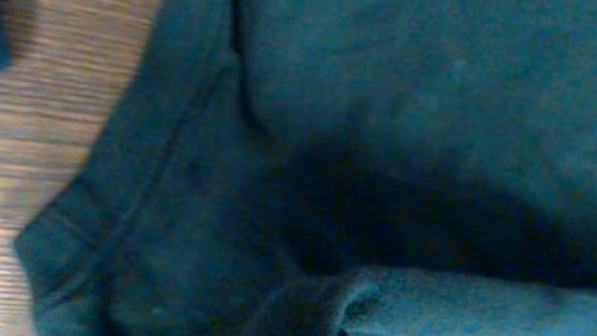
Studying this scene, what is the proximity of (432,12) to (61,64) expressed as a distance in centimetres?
13.2

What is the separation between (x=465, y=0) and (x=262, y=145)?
0.325ft

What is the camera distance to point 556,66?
0.683ft

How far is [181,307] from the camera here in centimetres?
17.0

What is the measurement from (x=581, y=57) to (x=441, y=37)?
7.1 centimetres

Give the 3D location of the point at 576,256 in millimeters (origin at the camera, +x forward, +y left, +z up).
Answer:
(222, -128, -40)

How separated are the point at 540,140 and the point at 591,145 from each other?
0.093 feet

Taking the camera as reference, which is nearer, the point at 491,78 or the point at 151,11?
the point at 151,11

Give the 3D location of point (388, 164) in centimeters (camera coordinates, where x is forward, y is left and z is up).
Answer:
(19.2, -3.5, 0.1)

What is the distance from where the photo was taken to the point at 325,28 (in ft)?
0.570

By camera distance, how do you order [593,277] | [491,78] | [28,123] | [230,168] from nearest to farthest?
[28,123]
[230,168]
[491,78]
[593,277]

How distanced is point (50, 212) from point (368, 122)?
11.3cm

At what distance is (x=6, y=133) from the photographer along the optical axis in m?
0.150

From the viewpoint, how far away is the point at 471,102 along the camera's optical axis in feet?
0.652

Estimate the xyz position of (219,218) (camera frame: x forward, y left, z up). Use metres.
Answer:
(0.174, 0.028, -0.017)

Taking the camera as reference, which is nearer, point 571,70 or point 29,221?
point 29,221

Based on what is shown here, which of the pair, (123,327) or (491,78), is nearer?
(123,327)

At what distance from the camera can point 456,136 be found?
19.9 centimetres

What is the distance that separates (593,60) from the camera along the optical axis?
0.213 metres

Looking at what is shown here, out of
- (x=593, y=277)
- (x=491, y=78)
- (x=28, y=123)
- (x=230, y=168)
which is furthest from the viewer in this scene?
(x=593, y=277)

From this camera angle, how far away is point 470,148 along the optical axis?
201 mm

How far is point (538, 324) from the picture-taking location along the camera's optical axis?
197 mm

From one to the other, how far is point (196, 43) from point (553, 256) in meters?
0.178
